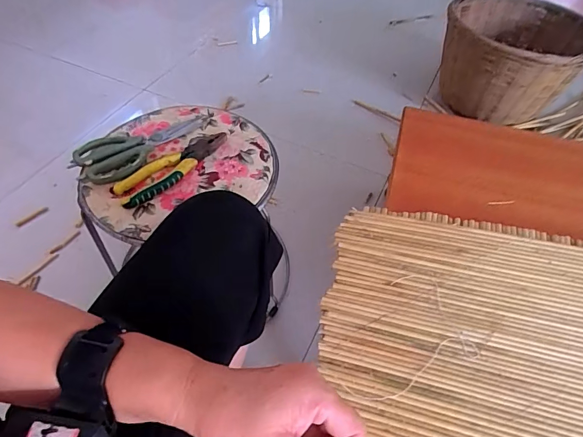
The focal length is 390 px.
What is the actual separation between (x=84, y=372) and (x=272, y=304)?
1.769 feet

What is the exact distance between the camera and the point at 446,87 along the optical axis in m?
1.21

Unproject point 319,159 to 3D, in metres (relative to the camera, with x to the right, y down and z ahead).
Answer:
(0.077, -0.160, 1.048)

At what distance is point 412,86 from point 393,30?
38.3 centimetres

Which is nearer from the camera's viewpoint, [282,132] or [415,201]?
[415,201]

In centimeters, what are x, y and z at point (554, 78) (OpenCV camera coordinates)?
(66.3, -35.2, 97.6)

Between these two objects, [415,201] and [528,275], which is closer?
[528,275]

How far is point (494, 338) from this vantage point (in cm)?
49.1

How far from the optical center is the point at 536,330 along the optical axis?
0.49 meters

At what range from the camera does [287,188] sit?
3.225 feet

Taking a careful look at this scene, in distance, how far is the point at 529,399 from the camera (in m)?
0.45

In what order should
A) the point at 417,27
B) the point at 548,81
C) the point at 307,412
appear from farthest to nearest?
the point at 417,27 > the point at 548,81 > the point at 307,412

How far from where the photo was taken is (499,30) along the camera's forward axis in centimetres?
125.7

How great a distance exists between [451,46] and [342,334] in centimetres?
97.5

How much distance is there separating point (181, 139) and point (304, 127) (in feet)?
1.87

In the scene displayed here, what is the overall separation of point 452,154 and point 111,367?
25.93 inches

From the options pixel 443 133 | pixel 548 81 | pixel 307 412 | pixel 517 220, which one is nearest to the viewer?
pixel 307 412

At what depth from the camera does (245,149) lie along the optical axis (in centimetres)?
62.4

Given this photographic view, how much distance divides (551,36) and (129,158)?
1.29 metres

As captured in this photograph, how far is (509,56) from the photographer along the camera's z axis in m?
0.97

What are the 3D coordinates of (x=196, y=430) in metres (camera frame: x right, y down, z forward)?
(-0.059, 0.131, 0.240)

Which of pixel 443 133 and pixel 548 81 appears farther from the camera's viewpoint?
pixel 548 81

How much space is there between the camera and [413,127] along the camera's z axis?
789 millimetres
